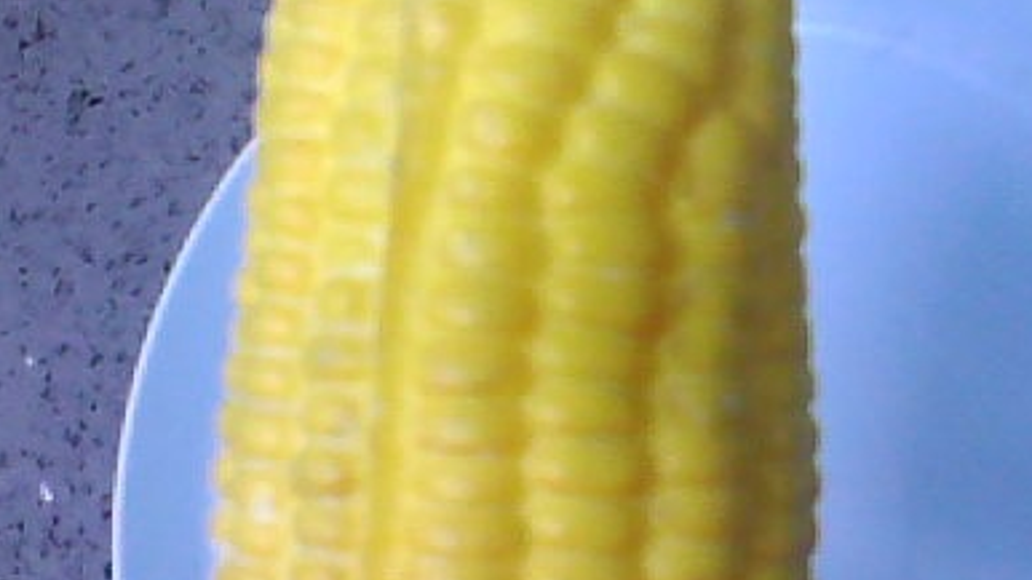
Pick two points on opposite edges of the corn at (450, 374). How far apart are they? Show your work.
Actual span: about 4.2 cm
Opposite edges: (228, 374), (811, 374)
Apparent span = 811 - 228 = 583 px
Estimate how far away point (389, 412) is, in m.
0.084
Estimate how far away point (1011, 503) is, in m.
0.191
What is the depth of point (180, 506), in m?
0.223
